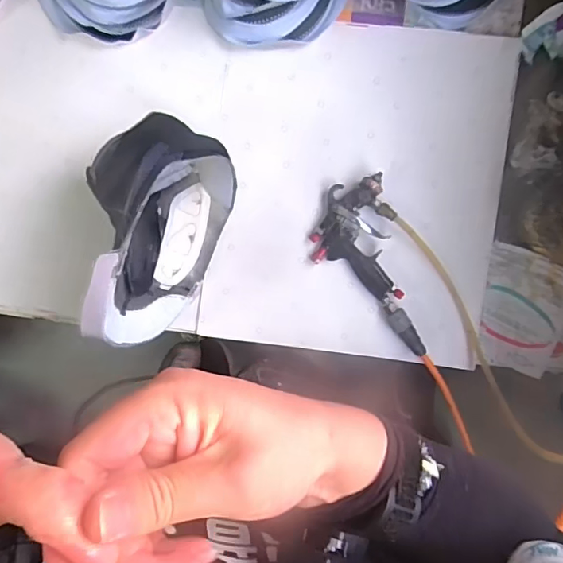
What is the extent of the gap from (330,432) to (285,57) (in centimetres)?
61.7

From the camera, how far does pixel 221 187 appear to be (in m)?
0.682

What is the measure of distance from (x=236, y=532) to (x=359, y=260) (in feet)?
1.452

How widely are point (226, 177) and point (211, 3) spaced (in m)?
0.263

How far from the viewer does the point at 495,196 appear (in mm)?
707

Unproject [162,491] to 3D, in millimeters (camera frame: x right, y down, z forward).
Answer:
(-46, 82, 193)

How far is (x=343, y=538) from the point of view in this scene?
11.46 inches

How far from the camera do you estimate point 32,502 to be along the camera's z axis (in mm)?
172

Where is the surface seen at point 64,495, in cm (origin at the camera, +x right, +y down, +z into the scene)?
(-7.7, 7.6, 17.7)

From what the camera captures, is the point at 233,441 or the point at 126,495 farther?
the point at 233,441

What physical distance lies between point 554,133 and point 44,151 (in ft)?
2.390

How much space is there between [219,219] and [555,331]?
478 millimetres

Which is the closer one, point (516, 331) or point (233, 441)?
point (233, 441)

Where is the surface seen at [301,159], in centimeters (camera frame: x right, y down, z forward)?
(2.9, -17.6, 71.6)

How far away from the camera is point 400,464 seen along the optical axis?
28.2 centimetres

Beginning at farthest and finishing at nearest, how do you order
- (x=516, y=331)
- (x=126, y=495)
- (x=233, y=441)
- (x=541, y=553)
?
(x=516, y=331), (x=541, y=553), (x=233, y=441), (x=126, y=495)

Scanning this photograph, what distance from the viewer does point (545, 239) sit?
0.620 metres

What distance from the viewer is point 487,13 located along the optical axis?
0.693 meters

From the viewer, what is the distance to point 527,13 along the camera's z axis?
712 mm

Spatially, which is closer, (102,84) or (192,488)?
(192,488)

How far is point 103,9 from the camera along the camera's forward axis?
2.252 ft

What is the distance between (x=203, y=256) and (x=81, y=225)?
19.8 cm

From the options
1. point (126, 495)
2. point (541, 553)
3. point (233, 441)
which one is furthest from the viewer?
point (541, 553)
